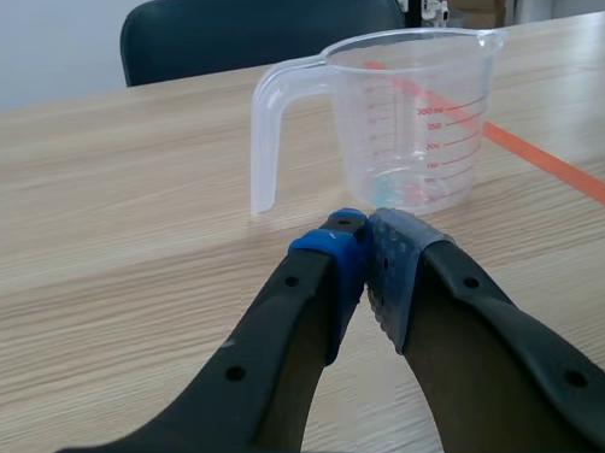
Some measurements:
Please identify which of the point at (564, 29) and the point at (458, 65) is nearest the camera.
The point at (458, 65).
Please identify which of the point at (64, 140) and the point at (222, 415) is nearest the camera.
The point at (222, 415).
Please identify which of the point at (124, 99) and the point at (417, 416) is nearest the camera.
The point at (417, 416).
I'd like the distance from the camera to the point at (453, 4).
84.6 inches.
